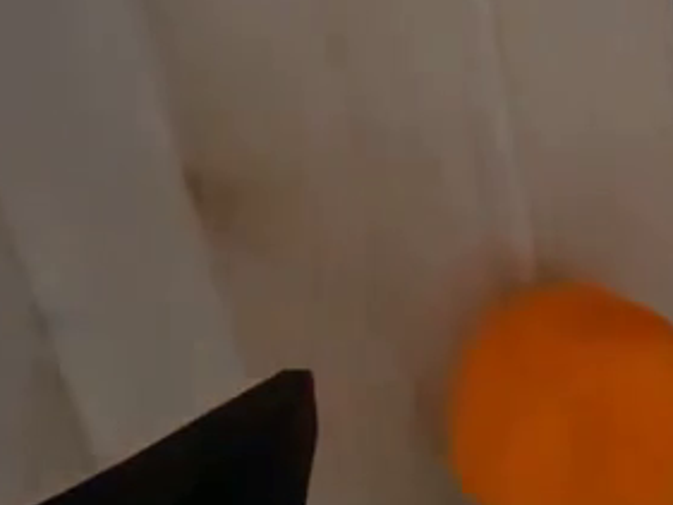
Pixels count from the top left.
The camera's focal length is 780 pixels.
Estimate depth: pixel (176, 175). Use centimeters. Digits only.
Answer: 23.9
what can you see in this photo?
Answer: a round orange object, a dark pointed gripper tip, and a pale grey-brown surface with lines across it.
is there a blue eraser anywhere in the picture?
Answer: no, there's no blue eraser in view.
Is distance camera to pixel (176, 278) smaller than 52 cm? Return a boolean.
Answer: true
Pixel (161, 123) closer than 50 cm to the lens? Return a boolean.
Answer: true
Which is farther from the spot the photo was taken from, the orange at (583, 417) or pixel (226, 396)?
Answer: pixel (226, 396)
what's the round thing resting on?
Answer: a pale, streaky surface
